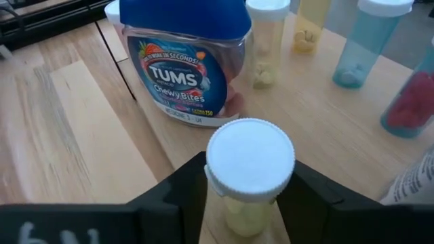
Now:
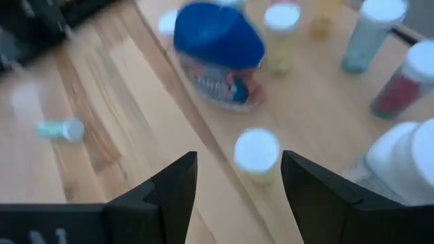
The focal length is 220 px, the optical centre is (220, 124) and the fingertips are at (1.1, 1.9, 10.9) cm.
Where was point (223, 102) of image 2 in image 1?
[188, 114]
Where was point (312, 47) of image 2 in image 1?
[296, 62]
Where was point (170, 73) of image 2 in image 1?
[125, 97]
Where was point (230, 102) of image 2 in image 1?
[198, 113]
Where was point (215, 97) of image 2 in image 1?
[178, 107]
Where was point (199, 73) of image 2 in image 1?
[153, 55]
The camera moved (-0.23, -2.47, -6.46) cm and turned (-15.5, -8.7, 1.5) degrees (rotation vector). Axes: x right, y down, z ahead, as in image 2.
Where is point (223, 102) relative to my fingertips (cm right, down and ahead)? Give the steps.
Same point in image 1: (188, 114)
Lens distortion: small
Without the rotation = (188, 114) rotated by (15.5, 8.7, -1.5) degrees = (220, 53)
Shift in y = 53 - 102 = -49 px
Pixels from centre = 53 - 124 = -71 px
Depth = (focal length · move down - pixels from centre · move ahead) / shift = (220 · (-2.47) - (-71) · (-6.46)) / (-49) = (-543.4 - 458.66) / (-49) = -1002.06 / (-49) = 20.5 cm
Right of the camera = (x - centre x) · depth / focal length = (223 - 220) · 20.5 / 220 = 0.3 cm
Down from the camera = (y - centre y) · depth / focal length = (102 - 124) · 20.5 / 220 = -2.0 cm
Offset = (right, down, depth) - fingertips = (0.3, -2.0, 20.5) - (1.1, 1.9, 10.9) = (-0.8, -3.9, 9.6) cm
Between the fingers? no
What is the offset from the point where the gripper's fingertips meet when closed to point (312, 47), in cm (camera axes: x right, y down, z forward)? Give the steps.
Same point in image 1: (296, 62)
Lens distortion: small
Without the rotation = (296, 62) rotated by (15.5, 8.7, -1.5) degrees = (346, -20)
Shift in y = -20 - 47 = -67 px
Pixels from centre = -20 - 124 = -144 px
Depth = (focal length · move down - pixels from centre · move ahead) / shift = (220 · (-2.47) - (-144) · (-6.46)) / (-67) = (-543.4 - 930.24) / (-67) = -1473.64 / (-67) = 22.0 cm
Right of the camera = (x - centre x) · depth / focal length = (312 - 220) · 22.0 / 220 = 9.2 cm
Down from the camera = (y - centre y) · depth / focal length = (47 - 124) · 22.0 / 220 = -7.7 cm
Offset = (right, down, depth) - fingertips = (9.2, -7.7, 22.0) - (1.1, 1.9, 10.9) = (8.1, -9.6, 11.1) cm
Between the fingers? no
